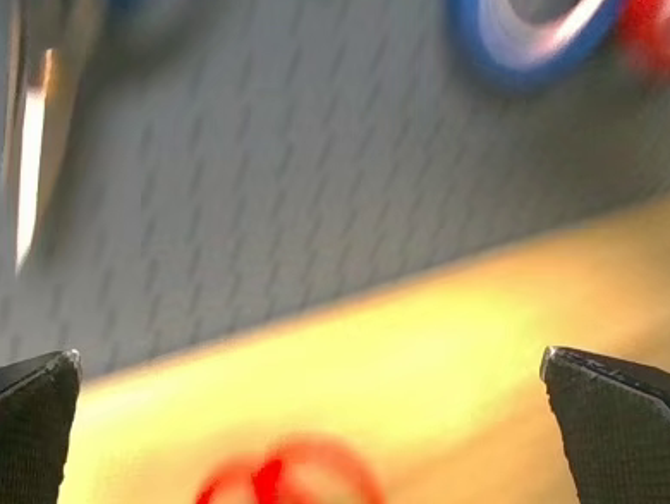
What is the distance between the camera and pixel 243,215? Round it.
It's 35 centimeters away.

I need to know: is pixel 500,23 nearer the camera than pixel 413,205 is?
yes

Let me know the depth of pixel 447,126. Round it.
I'd estimate 39 centimeters.

Camera-to-pixel 222,307 range? Round it.
Somewhere near 38 centimeters.

Could you estimate how far pixel 189,210 is from the camera? Round it.
33 centimeters, roughly.

